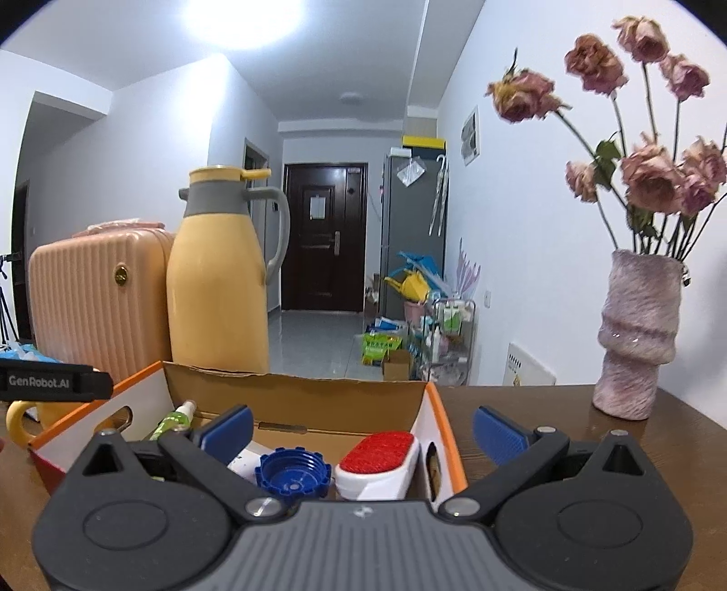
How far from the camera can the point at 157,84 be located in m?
2.072

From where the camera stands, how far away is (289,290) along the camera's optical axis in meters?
4.593

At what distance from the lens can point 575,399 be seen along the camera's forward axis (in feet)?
1.501

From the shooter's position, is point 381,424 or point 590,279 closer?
point 381,424

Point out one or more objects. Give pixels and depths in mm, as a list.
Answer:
- blue cap (291, 473): 223 mm
- red brush (377, 464): 229 mm

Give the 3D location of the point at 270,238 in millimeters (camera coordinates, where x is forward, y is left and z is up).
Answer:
(4107, 1205, 1149)

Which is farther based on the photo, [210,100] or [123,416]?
[210,100]

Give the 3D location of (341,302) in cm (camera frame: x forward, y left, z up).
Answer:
(459.3, 32.4, 35.1)

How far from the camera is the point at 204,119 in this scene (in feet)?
7.152

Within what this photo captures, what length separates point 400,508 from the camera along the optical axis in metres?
0.055

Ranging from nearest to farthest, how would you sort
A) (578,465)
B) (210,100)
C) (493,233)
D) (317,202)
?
(578,465)
(493,233)
(210,100)
(317,202)

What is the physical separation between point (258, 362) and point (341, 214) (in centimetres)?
424.0

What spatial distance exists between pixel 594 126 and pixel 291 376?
1.004 m

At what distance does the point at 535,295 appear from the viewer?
3.850 feet

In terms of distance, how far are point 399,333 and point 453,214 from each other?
106.0cm

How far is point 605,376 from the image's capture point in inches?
16.19

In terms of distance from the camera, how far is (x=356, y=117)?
12.420 ft

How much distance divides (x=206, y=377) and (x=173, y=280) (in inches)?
5.10
